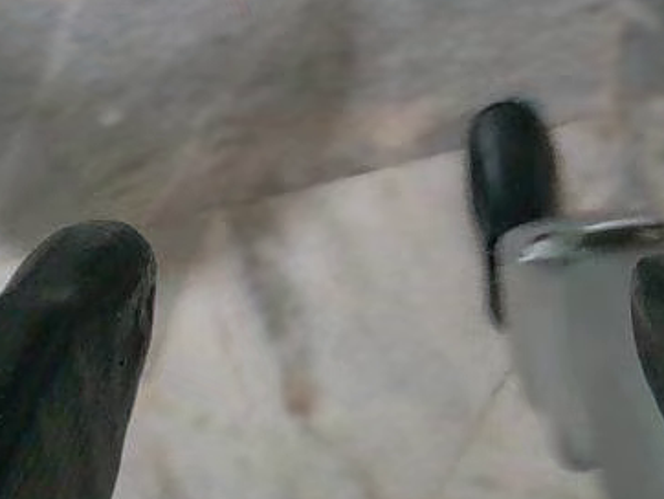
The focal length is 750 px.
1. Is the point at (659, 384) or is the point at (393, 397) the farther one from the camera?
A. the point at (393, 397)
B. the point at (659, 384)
A
